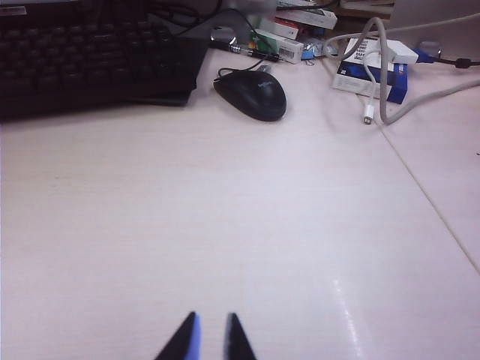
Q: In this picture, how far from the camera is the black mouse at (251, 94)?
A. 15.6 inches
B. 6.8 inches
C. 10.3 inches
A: A
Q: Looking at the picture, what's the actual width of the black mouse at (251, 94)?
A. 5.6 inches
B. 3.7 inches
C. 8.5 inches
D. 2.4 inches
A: D
